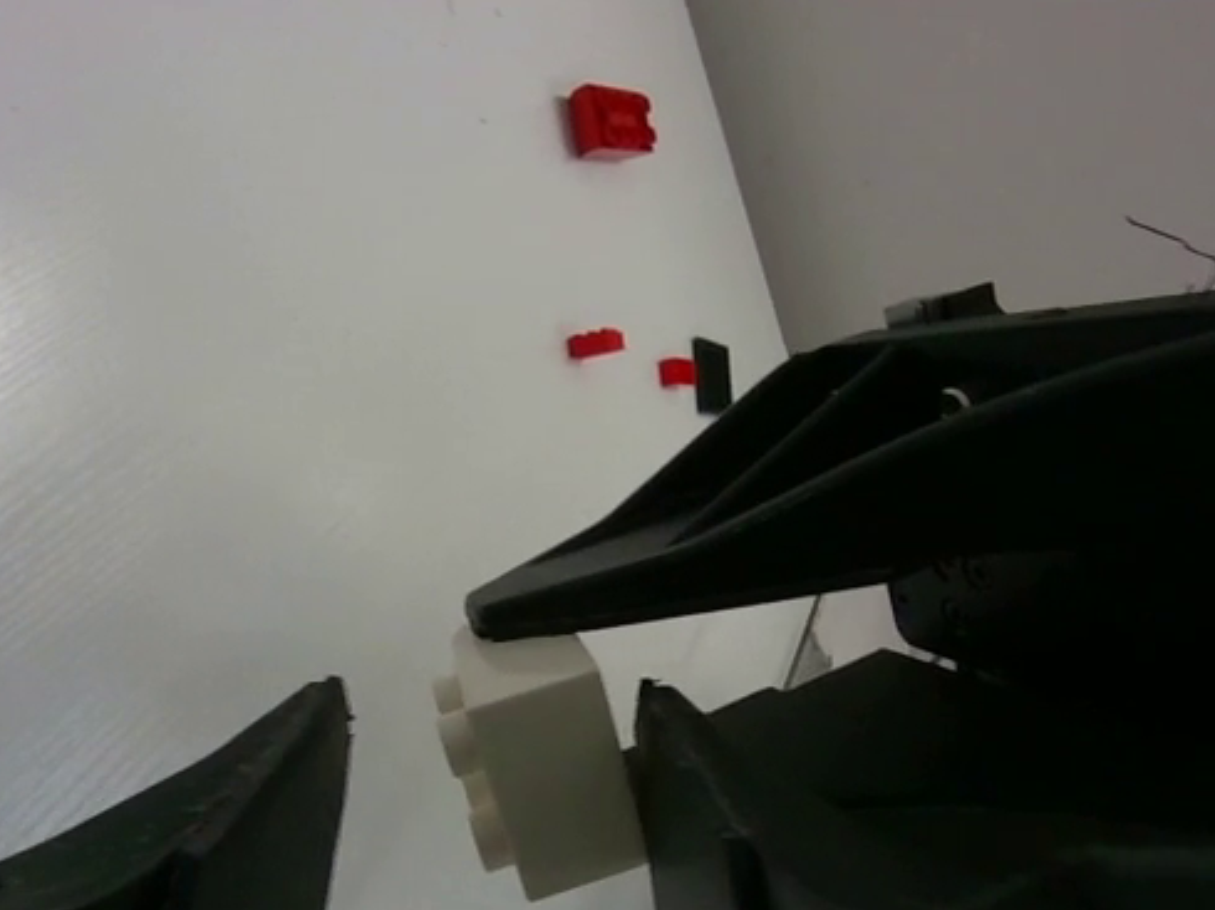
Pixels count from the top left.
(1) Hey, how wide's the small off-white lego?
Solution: 2.3cm
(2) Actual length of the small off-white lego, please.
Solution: 3.7cm
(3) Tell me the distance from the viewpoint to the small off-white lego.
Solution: 13.5cm
